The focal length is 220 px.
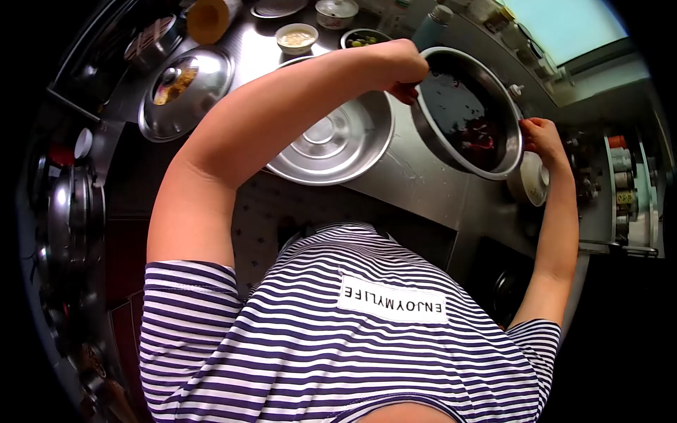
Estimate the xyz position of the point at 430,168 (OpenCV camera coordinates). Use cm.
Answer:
(21.8, -14.0, 54.2)

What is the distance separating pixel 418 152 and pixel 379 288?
42.9 centimetres

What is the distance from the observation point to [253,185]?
124.4 cm

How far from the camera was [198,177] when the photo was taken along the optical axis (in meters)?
0.12

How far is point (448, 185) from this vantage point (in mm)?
554

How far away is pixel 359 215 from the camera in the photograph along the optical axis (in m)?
1.30

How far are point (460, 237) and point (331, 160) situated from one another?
41.7 centimetres

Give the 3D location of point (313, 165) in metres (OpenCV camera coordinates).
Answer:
(-0.078, -0.121, 0.458)

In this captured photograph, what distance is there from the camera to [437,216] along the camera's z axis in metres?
0.55

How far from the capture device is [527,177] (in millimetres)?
502

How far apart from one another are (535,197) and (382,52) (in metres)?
0.69

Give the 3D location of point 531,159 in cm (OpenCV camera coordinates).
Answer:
(60.4, -20.4, 50.6)

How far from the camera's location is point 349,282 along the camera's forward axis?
0.21 m

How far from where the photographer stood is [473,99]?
1.010 ft

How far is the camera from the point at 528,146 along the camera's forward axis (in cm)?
28.3

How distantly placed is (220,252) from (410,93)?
260mm

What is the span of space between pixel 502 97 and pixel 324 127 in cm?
40.6

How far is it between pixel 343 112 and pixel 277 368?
0.53 meters
